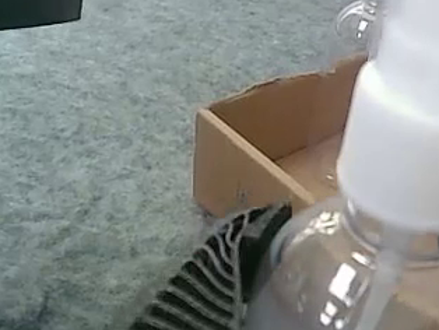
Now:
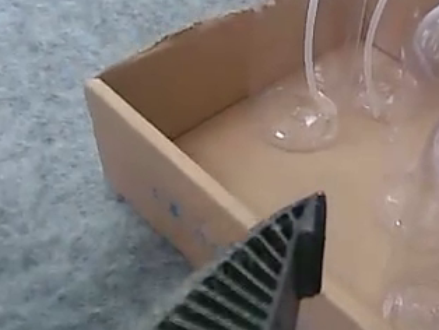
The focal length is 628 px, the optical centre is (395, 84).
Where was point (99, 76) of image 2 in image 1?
[206, 109]
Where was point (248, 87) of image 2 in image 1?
[305, 139]
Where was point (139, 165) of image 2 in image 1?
[231, 178]
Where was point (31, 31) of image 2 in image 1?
[132, 89]
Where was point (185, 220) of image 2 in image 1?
hidden
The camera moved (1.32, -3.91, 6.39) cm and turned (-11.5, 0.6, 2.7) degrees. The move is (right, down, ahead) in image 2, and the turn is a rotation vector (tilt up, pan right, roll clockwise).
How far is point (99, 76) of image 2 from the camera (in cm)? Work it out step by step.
Same point in image 1: (206, 109)
Lens distortion: small
With the camera's turn undone = (206, 109) rotated by (11.5, -0.6, -2.7) degrees = (195, -9)
Shift in x = 195 − 99 = 96 px
Pixels from centre = 195 − 395 = -200 px
Depth = (focal length × move right − pixels from centre × move ahead) / shift = (628 × 1.32 − (-200) × 6.39) / 96 = (828.96 − (-1278)) / 96 = 2106.96 / 96 = 21.9 cm
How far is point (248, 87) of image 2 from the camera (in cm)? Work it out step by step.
Same point in image 1: (305, 139)
Lens distortion: small
With the camera's turn undone = (305, 139) rotated by (11.5, -0.6, -2.7) degrees = (298, 17)
Shift in y = 17 − 87 = -70 px
Pixels from centre = 17 − 84 = -67 px
Depth = (focal length × move down − pixels from centre × move ahead) / shift = (628 × (-3.91) − (-67) × 6.39) / (-70) = (-2455.48 − (-428.13)) / (-70) = -2027.35 / (-70) = 29.0 cm
